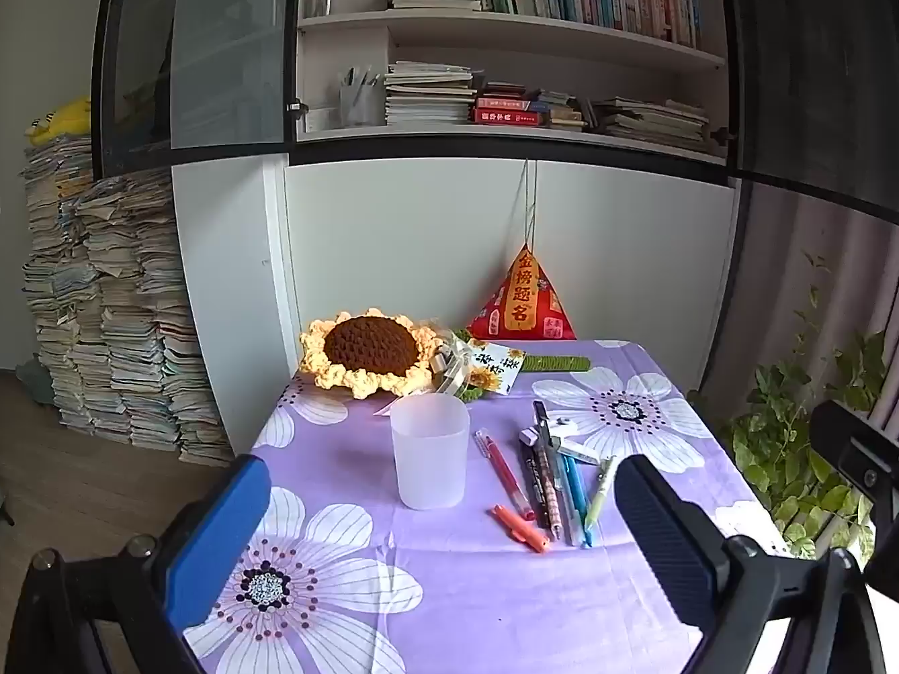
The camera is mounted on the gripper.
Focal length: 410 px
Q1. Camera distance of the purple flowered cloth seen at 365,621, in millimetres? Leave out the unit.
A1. 263

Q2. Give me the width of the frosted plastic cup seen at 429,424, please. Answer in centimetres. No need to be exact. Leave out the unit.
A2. 6

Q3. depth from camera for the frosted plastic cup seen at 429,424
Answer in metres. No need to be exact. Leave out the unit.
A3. 0.39

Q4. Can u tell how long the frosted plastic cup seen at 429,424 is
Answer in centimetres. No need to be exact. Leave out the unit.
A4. 11

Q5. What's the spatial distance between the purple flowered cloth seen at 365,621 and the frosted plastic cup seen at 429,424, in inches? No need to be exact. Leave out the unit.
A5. 8

